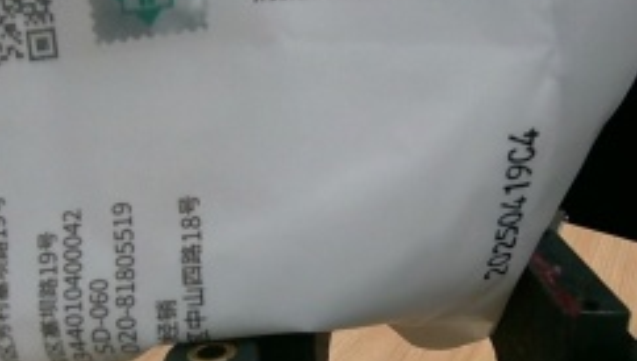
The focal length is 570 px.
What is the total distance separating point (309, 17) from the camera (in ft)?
0.22

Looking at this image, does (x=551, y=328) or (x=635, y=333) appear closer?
(x=551, y=328)

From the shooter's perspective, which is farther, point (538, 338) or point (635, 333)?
point (635, 333)

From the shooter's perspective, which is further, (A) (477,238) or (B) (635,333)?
(B) (635,333)

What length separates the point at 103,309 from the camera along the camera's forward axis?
0.07 metres

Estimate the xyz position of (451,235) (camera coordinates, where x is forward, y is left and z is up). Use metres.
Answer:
(0.071, -0.017, -0.007)

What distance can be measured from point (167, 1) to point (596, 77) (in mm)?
53

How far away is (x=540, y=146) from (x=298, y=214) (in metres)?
0.03

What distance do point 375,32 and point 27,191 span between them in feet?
0.15

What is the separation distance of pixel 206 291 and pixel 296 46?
31 mm

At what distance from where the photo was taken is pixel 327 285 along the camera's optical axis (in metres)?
0.07

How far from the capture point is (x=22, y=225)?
7.3 cm

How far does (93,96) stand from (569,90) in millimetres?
58

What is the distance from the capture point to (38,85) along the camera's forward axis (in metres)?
0.07

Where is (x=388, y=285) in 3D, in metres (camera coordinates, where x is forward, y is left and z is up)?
(0.072, -0.009, -0.013)

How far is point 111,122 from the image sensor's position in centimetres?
7.2

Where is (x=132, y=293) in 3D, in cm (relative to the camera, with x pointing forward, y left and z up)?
(7.0, 2.2, -1.4)

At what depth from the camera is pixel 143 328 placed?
70 mm

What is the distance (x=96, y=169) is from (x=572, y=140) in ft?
0.20

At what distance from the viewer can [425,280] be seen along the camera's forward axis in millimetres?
73

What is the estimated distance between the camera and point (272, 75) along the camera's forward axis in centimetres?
6.9
